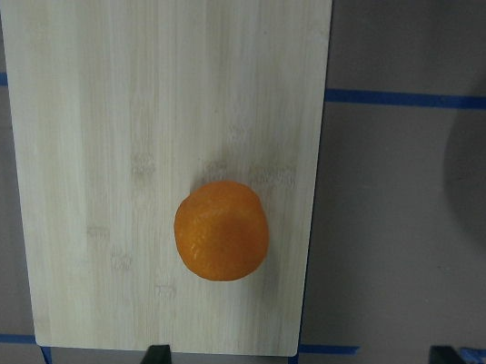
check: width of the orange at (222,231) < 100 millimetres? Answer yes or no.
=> Yes
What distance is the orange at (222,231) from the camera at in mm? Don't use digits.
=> Two hundred eighty-eight millimetres
